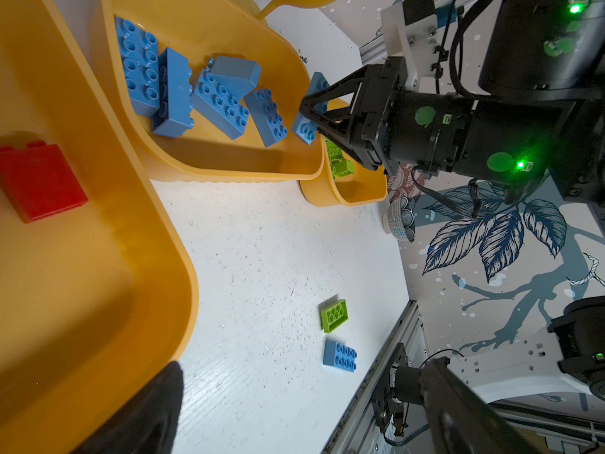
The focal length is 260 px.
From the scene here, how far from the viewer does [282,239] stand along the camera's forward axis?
1.173 feet

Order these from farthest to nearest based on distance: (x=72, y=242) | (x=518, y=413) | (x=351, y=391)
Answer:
(x=518, y=413) → (x=351, y=391) → (x=72, y=242)

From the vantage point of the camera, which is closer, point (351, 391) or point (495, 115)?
point (495, 115)

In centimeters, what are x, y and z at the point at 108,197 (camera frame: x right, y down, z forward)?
(-13.5, -1.9, 18.0)

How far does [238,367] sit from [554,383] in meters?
0.386

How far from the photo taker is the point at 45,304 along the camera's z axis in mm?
165

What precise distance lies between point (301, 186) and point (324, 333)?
216mm

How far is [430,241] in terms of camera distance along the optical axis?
0.766 meters

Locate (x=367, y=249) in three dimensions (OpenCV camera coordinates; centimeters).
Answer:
(14.5, 4.5, 58.2)

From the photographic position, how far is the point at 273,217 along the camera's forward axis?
350 millimetres

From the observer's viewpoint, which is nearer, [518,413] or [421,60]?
[421,60]

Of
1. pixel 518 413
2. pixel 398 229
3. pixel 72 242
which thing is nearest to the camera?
pixel 72 242

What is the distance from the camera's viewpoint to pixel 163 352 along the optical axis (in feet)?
0.547

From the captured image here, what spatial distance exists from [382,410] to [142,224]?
1.737 ft

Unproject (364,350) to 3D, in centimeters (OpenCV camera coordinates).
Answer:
(11.8, 21.9, 50.0)

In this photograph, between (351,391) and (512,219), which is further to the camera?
(512,219)

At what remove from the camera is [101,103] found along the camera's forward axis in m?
0.149

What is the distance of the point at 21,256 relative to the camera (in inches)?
6.28

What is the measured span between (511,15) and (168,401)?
0.785 feet

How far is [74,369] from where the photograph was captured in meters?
0.171

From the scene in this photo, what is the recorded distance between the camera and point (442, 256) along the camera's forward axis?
2.471ft

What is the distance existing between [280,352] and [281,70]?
13.49 inches

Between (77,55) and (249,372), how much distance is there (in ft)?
0.930
